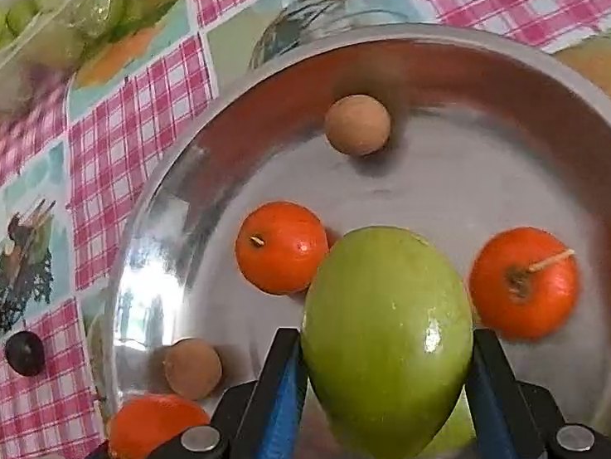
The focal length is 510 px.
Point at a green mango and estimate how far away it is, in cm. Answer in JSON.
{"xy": [385, 337], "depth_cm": 10.1}
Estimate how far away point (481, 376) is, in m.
0.102
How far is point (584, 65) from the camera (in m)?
0.201
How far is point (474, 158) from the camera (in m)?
0.202
